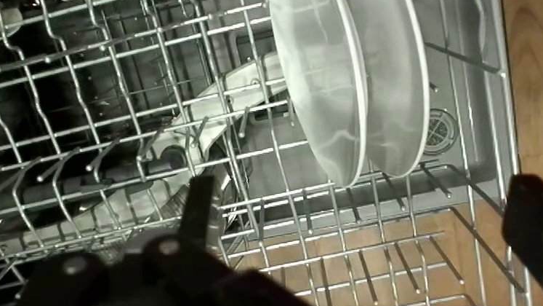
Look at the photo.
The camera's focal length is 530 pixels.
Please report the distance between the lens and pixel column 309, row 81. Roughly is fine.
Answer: Around 45 centimetres.
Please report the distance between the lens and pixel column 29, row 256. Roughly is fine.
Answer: Around 57 centimetres.
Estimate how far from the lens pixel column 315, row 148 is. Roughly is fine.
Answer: Around 46 centimetres.
